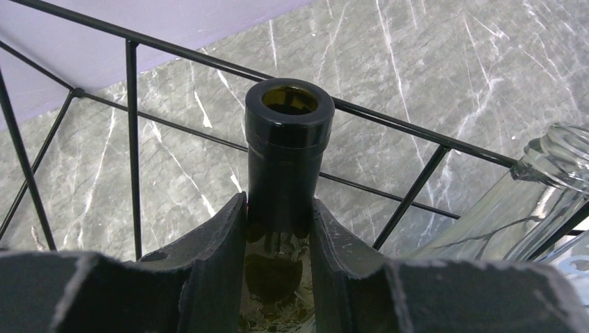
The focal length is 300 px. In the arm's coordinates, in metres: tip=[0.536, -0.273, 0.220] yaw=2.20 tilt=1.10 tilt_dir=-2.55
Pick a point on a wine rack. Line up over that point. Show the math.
Wine rack: pixel (133, 139)
Going straight down, the gripper lands at: (281, 203)
Offset right in the image ≈ -0.093 m
Offset up in the image ≈ 0.042 m
Image right, in the arm's axes = (cos(yaw), sin(yaw)) = (cos(2.20), sin(2.20)) = (-0.589, 0.808)
Image up, in the arm's axes = (-sin(yaw), cos(yaw)) = (-0.808, -0.589)
Move = offset right × image right + offset up × image up = -0.093 × (-0.589, 0.808) + 0.042 × (-0.808, -0.589) = (0.021, -0.100) m
Target = tip + move = (0.536, -0.273) + (0.021, -0.100) = (0.557, -0.373) m
Distance to move = √(0.021² + (-0.100)²) = 0.102 m
Lined up already (within 0.02 m)? 0.102 ≥ 0.02, so no
